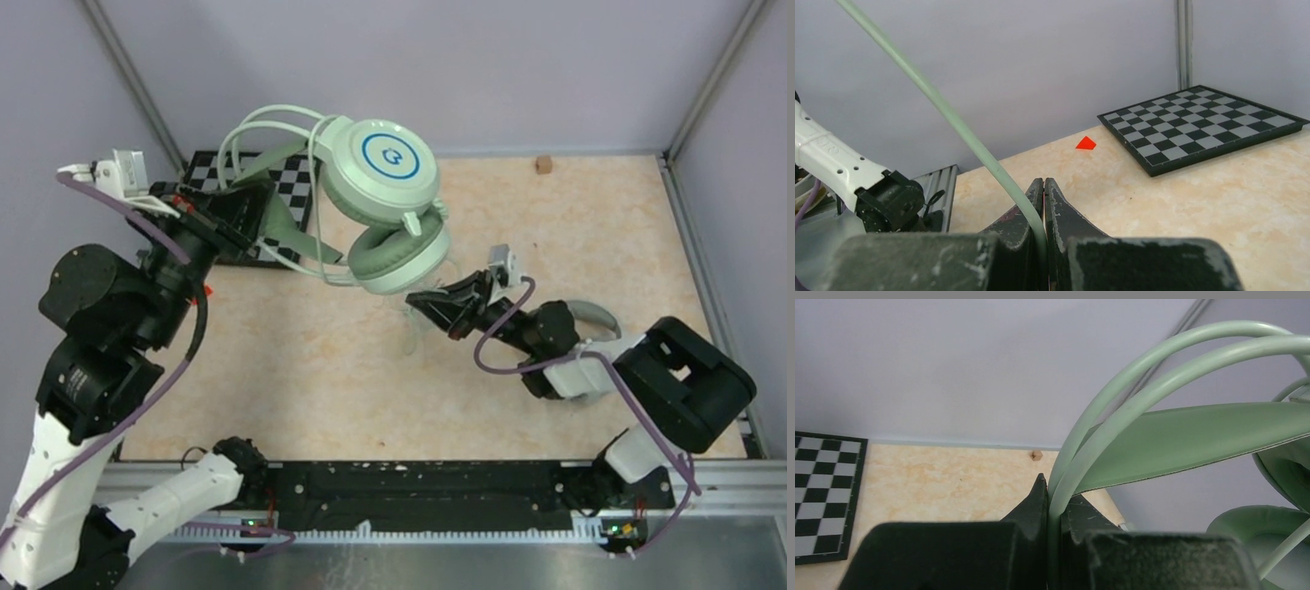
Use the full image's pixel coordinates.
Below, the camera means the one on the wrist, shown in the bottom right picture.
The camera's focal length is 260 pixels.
| the green strap at [1190, 439] vs point [1217, 471] closest | the green strap at [1190, 439] |
| point [1066, 471] z-depth | 9.5 centimetres |
| lens-to-point [808, 388] distance | 56.4 centimetres |
| point [980, 440] depth value | 89.5 centimetres |
| measured depth of point [860, 391] | 61.4 centimetres |
| point [898, 497] distance to camera | 62.5 centimetres |
| depth reading for point [834, 408] | 61.8 centimetres |
| dist point [980, 440] to point [1066, 471] | 84.3 centimetres |
